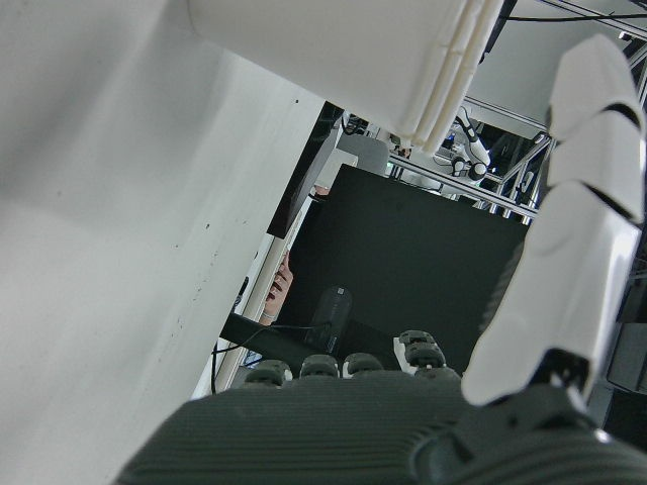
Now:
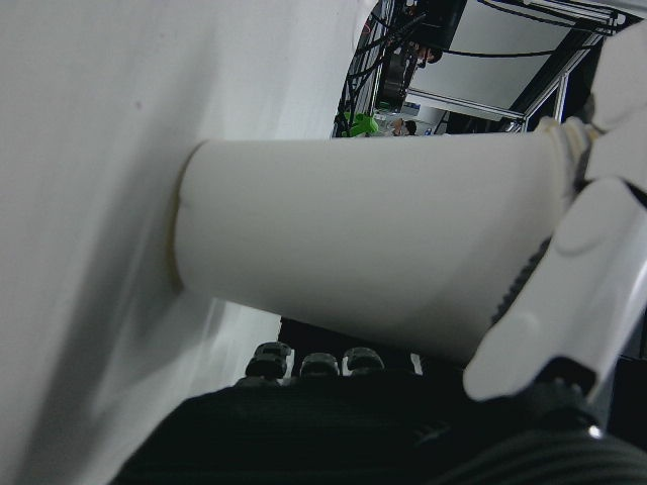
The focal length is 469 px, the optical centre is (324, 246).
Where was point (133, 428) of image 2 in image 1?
[124, 124]
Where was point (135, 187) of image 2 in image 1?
out of view
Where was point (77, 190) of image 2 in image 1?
out of view
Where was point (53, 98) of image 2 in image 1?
out of view
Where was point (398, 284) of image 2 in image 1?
out of view
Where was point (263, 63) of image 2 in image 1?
out of view
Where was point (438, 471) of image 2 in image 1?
out of view
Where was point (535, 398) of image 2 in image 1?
on the gripper
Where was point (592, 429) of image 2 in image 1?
on the gripper
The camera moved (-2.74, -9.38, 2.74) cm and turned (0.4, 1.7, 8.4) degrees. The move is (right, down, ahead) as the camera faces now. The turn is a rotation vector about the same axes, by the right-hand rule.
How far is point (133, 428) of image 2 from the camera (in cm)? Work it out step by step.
In image 1: (124, 124)
Lens distortion: small
Corrected for the turn = (124, 124) rotated by (-0.4, -1.7, -8.4) degrees = (92, 158)
Disparity in y = 158 - 428 = -270 px
Pixels from centre = 158 - 246 = -88 px
Depth = (focal length * move down - pixels from centre * move ahead) / disparity = (469 * (-9.38) - (-88) * 2.74) / (-270) = (-4399.22 - (-241.12)) / (-270) = -4158.1 / (-270) = 15.4 cm
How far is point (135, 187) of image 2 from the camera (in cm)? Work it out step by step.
In image 1: out of view, so can't triangulate
Estimated depth: about 11.6 cm
